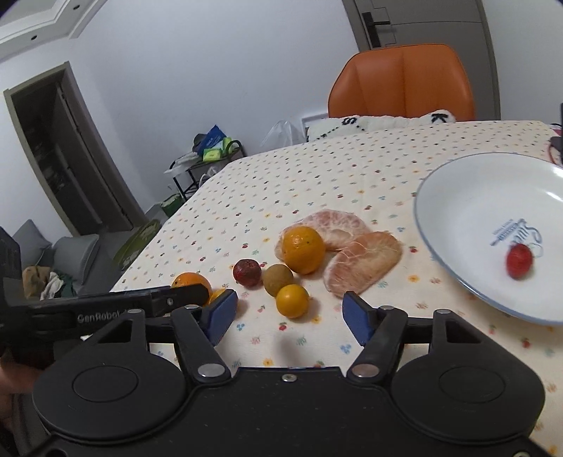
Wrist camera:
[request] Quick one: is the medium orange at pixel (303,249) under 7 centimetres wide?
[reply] yep
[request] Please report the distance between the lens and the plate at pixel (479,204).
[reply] 20.0 centimetres
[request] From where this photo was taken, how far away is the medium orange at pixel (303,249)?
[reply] 20.8 centimetres
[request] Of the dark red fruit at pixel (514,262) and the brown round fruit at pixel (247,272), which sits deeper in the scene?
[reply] the brown round fruit
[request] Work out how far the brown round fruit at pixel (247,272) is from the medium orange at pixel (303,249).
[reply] 5.5 centimetres
